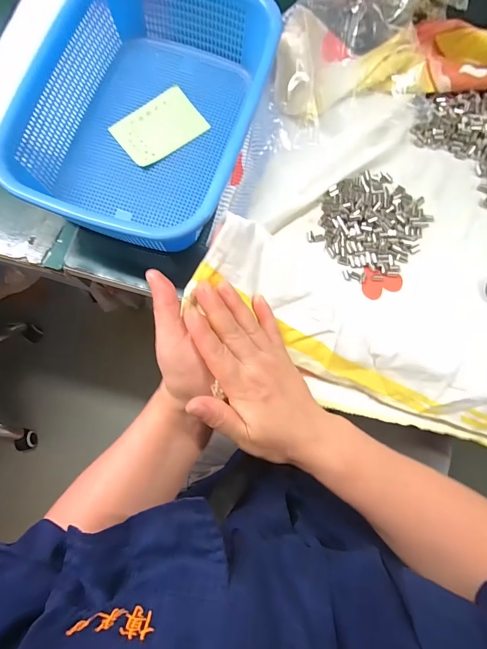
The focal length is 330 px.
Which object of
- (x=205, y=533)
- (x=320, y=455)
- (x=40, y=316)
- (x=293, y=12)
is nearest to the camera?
(x=205, y=533)

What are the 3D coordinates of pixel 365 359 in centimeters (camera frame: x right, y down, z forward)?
(11.4, 3.5, 31.6)

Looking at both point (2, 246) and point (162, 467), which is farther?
point (2, 246)

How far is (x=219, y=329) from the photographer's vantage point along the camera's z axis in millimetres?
249

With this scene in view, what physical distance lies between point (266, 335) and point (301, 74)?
11.41 inches

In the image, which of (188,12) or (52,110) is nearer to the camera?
(52,110)

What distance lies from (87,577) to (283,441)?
0.158 metres

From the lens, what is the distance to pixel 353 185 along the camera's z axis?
37.9 cm

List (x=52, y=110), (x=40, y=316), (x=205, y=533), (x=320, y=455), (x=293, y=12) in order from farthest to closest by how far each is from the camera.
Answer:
(x=40, y=316) > (x=293, y=12) > (x=52, y=110) > (x=320, y=455) > (x=205, y=533)

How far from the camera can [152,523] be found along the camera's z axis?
0.667 feet

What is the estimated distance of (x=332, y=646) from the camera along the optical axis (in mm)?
174

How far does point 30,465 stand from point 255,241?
1196 millimetres

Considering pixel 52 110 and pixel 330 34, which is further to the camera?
pixel 330 34

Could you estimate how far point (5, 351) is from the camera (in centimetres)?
98.2

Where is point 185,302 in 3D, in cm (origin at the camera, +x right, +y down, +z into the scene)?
(-4.4, -1.5, 24.6)

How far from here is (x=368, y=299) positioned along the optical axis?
34.8cm

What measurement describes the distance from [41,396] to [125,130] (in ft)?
3.366

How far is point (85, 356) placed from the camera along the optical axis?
1.225m

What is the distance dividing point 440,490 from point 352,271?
0.211 metres

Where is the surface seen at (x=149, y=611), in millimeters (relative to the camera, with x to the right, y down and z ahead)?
(-50, 153, 166)

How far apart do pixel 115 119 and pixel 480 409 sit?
1.628ft

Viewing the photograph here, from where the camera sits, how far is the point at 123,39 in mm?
393

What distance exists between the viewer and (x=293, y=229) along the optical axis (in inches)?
14.27
